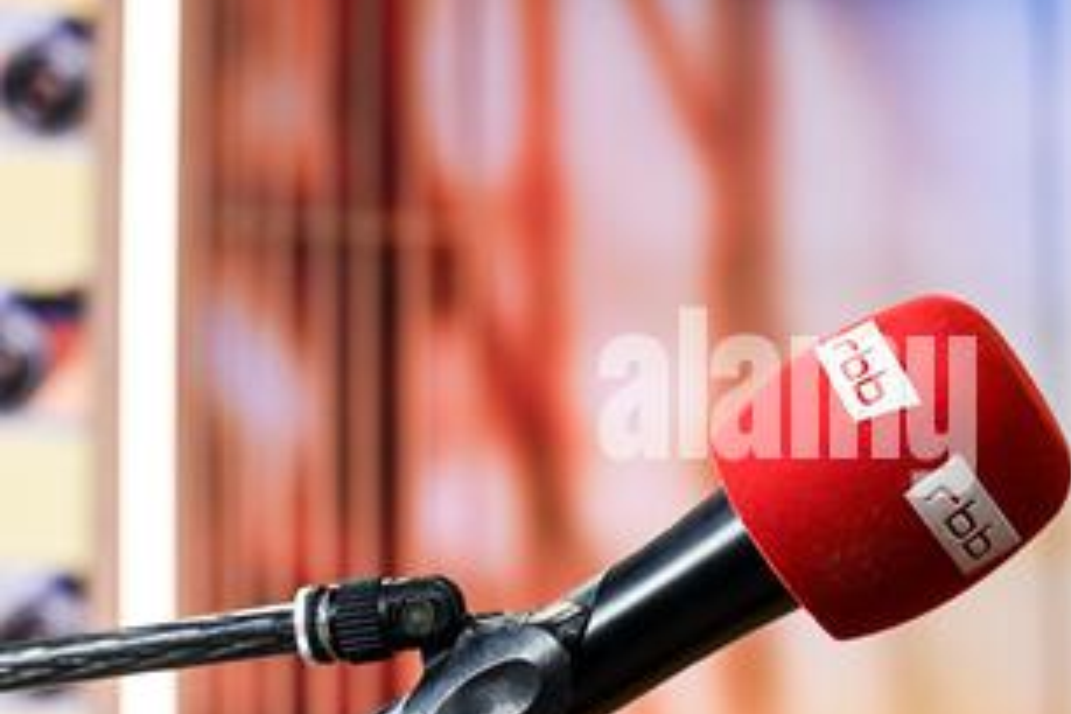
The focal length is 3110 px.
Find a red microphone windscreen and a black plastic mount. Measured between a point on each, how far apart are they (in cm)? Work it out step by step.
Red microphone windscreen: at (894, 463), depth ≈ 78.8 cm
Black plastic mount: at (376, 617), depth ≈ 74.3 cm
Difference across the image ≈ 13.1 cm
Depth difference = 78.8 - 74.3 = 4.5 cm
Total distance = √(difference across the image² + depth difference²) = √(13.1² + 4.5²) = 13.9 cm
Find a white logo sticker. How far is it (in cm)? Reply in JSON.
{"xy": [964, 516], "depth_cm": 78.5}
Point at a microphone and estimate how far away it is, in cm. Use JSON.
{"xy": [768, 544], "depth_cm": 76.3}
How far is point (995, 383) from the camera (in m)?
0.80
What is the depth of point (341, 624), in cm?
73.9
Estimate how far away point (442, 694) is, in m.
0.74
